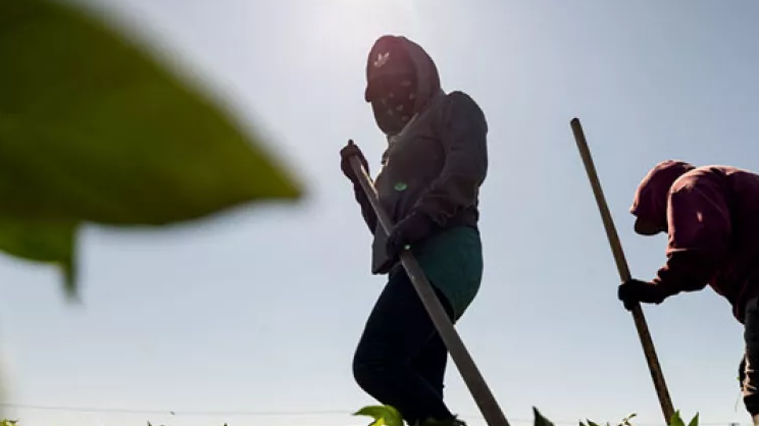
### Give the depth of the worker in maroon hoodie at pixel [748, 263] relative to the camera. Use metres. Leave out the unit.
2.52

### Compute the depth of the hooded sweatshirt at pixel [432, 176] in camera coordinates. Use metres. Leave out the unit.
2.54

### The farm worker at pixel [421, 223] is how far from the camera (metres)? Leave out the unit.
2.31

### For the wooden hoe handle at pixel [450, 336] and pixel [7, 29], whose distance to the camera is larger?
wooden hoe handle at pixel [450, 336]

